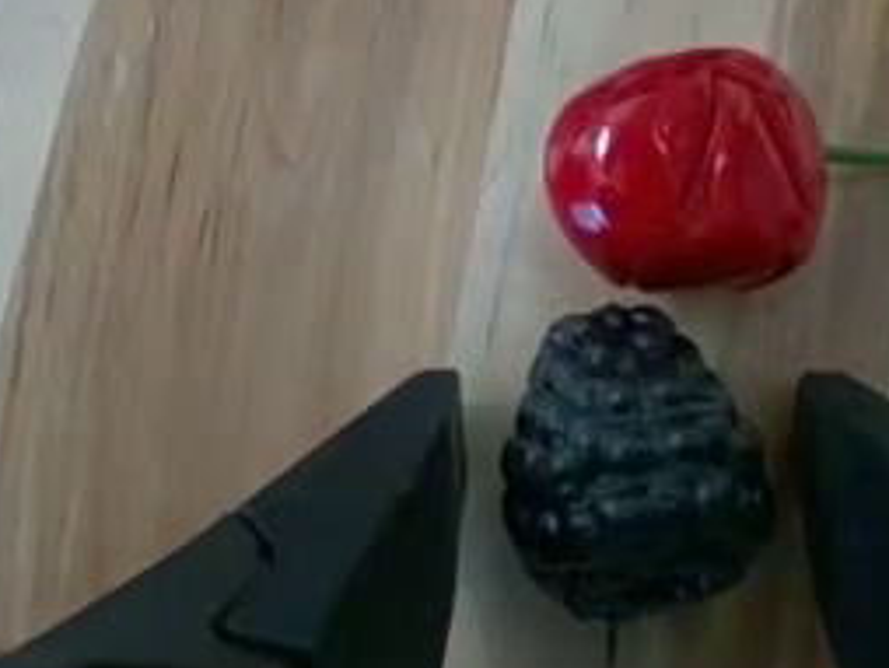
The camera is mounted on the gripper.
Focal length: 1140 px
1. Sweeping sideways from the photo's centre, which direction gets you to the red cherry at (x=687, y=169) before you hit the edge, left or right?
right
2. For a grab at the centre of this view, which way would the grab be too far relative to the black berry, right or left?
left
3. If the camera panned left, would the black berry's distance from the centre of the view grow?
yes
